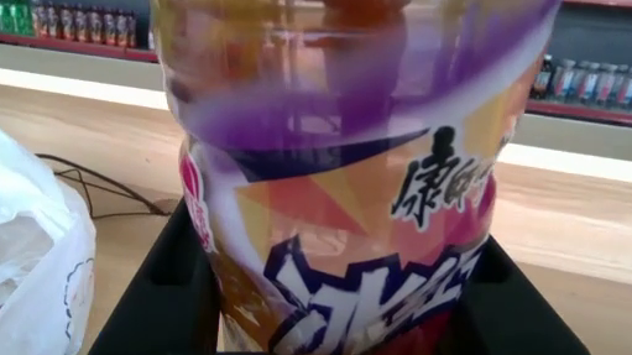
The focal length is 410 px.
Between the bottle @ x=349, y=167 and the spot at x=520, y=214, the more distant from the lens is the spot at x=520, y=214.
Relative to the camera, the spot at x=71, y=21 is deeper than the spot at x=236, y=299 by 1588mm.
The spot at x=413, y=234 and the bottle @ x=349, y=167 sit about 17mm from each other.
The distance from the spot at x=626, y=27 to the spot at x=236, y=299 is 2042mm.
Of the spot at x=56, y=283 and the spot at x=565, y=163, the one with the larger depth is the spot at x=565, y=163.
